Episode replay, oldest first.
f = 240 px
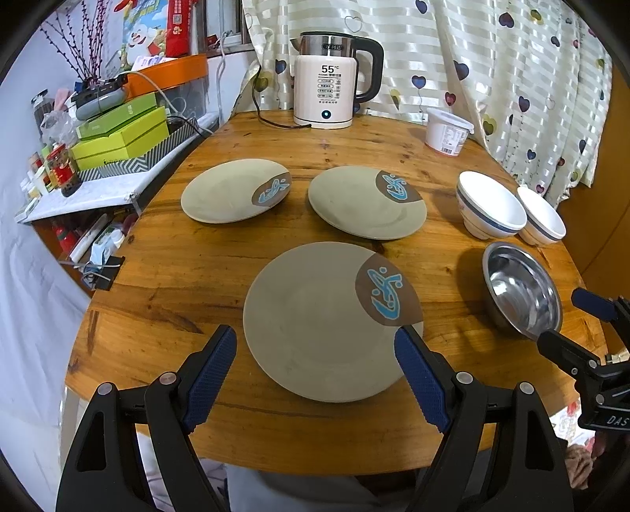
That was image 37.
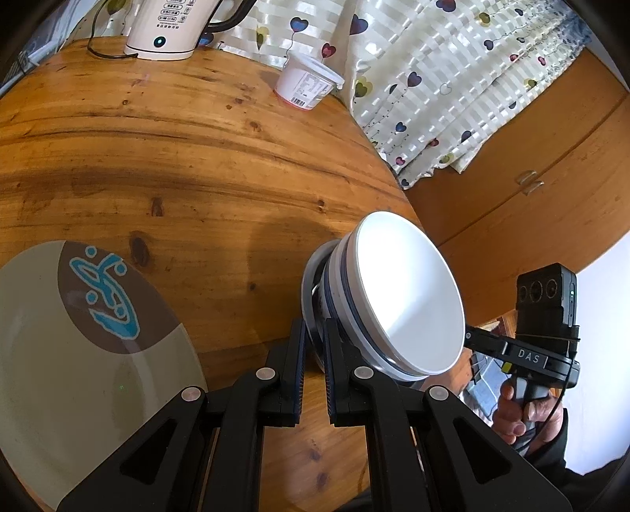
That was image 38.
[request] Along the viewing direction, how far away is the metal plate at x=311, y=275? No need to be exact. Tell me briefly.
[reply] I'd estimate 14 cm.
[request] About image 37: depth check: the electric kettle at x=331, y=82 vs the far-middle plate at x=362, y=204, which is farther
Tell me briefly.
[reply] I think the electric kettle.
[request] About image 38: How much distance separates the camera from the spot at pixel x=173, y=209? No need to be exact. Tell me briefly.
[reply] It's 16 cm away.
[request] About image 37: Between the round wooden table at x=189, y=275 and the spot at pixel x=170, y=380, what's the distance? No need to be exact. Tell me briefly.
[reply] Somewhere around 18 cm.
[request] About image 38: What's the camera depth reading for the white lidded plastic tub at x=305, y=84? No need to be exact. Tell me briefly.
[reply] 33 cm or so.
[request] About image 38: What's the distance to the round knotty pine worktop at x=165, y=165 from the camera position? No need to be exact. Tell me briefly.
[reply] 17 cm, roughly.
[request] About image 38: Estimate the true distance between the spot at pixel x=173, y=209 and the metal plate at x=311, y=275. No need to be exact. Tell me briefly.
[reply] About 12 cm apart.
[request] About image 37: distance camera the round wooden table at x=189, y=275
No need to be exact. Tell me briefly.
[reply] Roughly 23 cm from the viewpoint.
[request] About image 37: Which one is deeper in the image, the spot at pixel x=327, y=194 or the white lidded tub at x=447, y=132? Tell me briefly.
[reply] The white lidded tub at x=447, y=132 is the farther one.
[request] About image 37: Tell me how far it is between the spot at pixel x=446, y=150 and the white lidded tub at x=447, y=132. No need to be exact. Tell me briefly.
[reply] Around 5 cm.
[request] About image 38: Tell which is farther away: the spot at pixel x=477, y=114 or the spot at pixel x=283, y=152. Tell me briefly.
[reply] That's the spot at pixel x=477, y=114.
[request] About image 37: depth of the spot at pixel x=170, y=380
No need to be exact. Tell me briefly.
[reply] Approximately 7 cm.
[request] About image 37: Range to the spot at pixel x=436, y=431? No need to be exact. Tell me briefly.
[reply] Depth: 14 cm.
